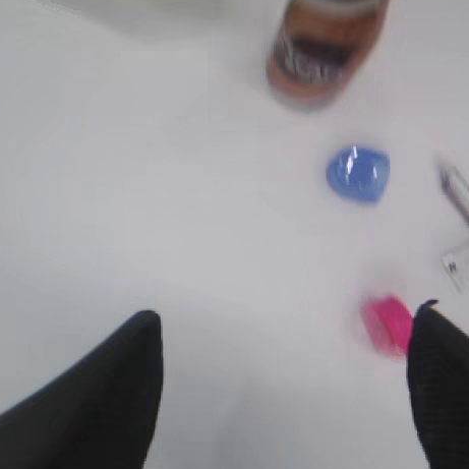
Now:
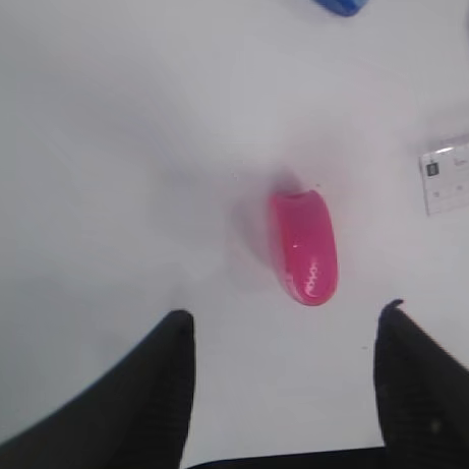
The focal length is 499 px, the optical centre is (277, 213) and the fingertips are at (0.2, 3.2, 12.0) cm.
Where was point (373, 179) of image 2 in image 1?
[419, 281]
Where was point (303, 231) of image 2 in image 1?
[394, 315]
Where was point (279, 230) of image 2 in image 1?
[380, 321]
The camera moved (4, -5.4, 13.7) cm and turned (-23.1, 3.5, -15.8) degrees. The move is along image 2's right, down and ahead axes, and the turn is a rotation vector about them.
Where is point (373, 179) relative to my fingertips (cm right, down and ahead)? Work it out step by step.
In image 1: (419, 281)
Lens distortion: small
With the camera's turn undone = (419, 281) rotated by (23.1, -3.5, 15.8) degrees = (392, 112)
Disparity in y = 112 − 179 = -67 px
Pixels from centre = 112 − 213 = -101 px
Depth = (focal length × move down − pixels from centre × move ahead) / disparity = (499 × (-5.4) − (-101) × 13.7) / (-67) = (-2694.6 − (-1383.7)) / (-67) = -1310.9 / (-67) = 19.6 cm
Right of the camera = (x − centre x) × depth / focal length = (373 − 277) × 19.6 / 499 = 3.8 cm
Down from the camera = (y − centre y) × depth / focal length = (179 − 213) × 19.6 / 499 = -1.3 cm
Offset = (right, down, depth) − fingertips = (3.8, -1.3, 19.6) − (0.2, 3.2, 12.0) = (3.6, -4.5, 7.6) cm
Between the fingers? no
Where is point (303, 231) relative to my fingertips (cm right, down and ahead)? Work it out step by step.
In image 1: (394, 315)
Lens distortion: small
With the camera's turn undone = (394, 315) rotated by (23.1, -3.5, 15.8) degrees = (357, 137)
Disparity in y = 137 − 231 = -94 px
Pixels from centre = 137 − 213 = -76 px
Depth = (focal length × move down − pixels from centre × move ahead) / disparity = (499 × (-5.4) − (-76) × 13.7) / (-94) = (-2694.6 − (-1041.2)) / (-94) = -1653.4 / (-94) = 17.6 cm
Right of the camera = (x − centre x) × depth / focal length = (303 − 277) × 17.6 / 499 = 0.9 cm
Down from the camera = (y − centre y) × depth / focal length = (231 − 213) × 17.6 / 499 = 0.6 cm
Offset = (right, down, depth) − fingertips = (0.9, 0.6, 17.6) − (0.2, 3.2, 12.0) = (0.7, -2.6, 5.6) cm
Between the fingers? no
